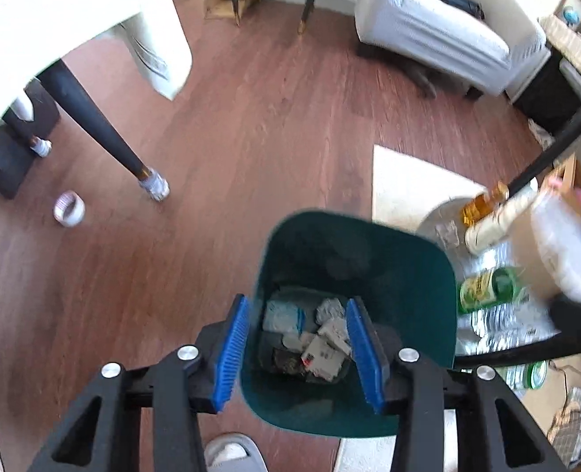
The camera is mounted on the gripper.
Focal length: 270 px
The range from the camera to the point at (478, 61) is 683 millimetres.
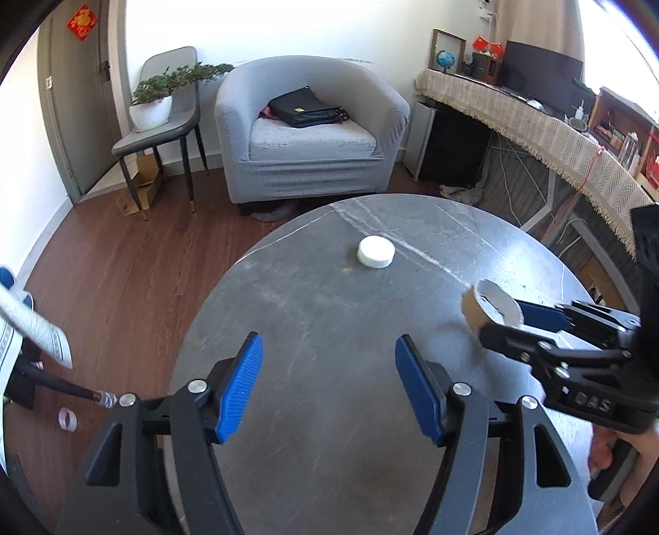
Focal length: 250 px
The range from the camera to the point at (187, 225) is 1021 millimetres.
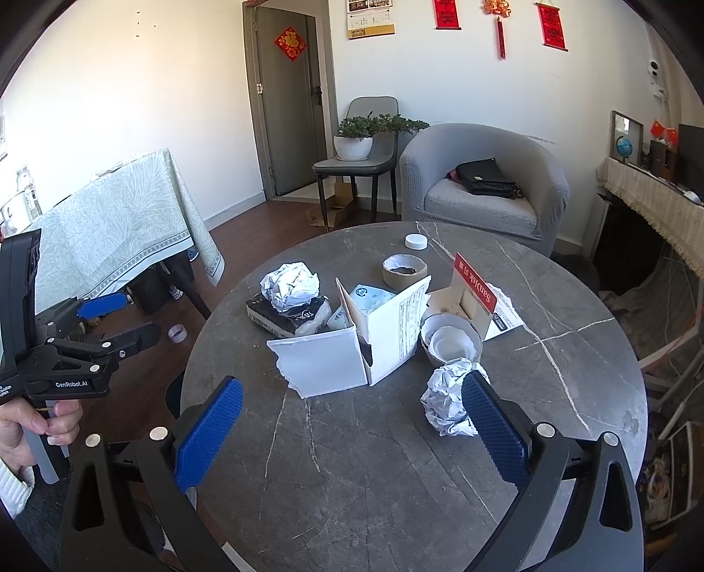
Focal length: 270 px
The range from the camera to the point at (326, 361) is 162 millimetres.
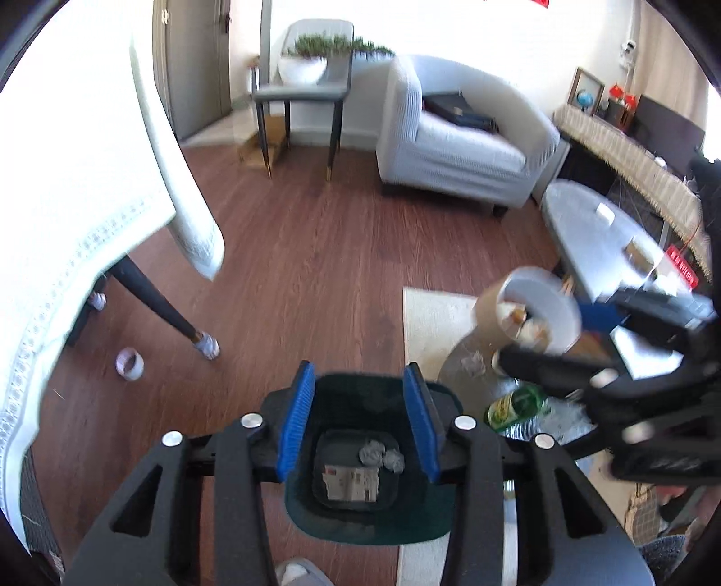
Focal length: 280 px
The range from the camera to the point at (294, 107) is 1304 millimetres.
